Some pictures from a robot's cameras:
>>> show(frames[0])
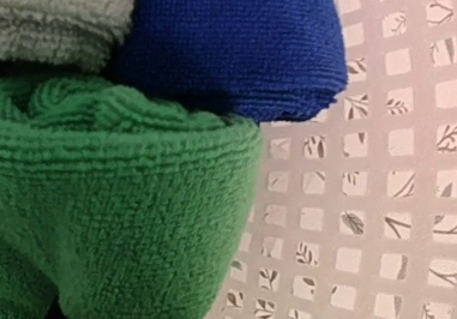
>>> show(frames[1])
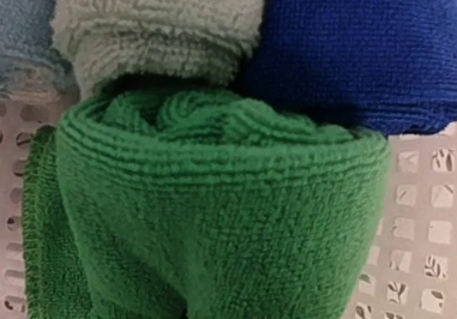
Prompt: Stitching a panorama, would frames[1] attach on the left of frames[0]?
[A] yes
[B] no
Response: [A]

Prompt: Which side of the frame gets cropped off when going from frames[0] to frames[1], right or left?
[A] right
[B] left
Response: [A]

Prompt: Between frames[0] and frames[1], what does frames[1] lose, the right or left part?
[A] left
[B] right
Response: [B]

